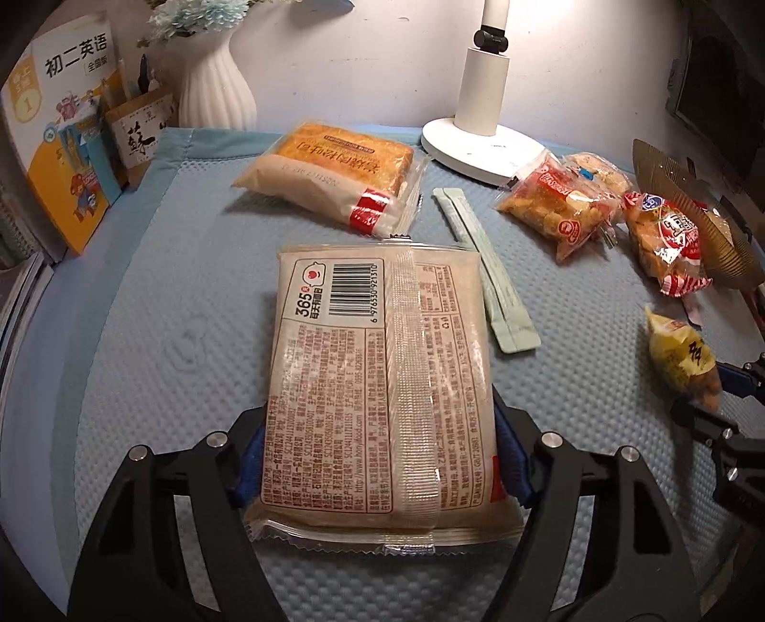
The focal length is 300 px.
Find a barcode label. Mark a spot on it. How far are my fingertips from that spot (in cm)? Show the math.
Where the fingertips would meet: at (381, 384), depth: about 13.1 cm
Barcode label: at (355, 289), depth: about 11.7 cm
Ahead = object depth - fingertip depth = 11.7 - 13.1 = -1.4 cm
Right of the fingertips: about -1.0 cm
Down from the fingertips: about -4.2 cm
Total distance = sqrt(ahead^2 + right^2 + down^2) = sqrt((-1.4)^2 + (-1.0)^2 + (-4.2)^2) = 4.5 cm
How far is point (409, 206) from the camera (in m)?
0.192
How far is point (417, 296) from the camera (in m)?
0.118
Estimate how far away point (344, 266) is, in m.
0.125
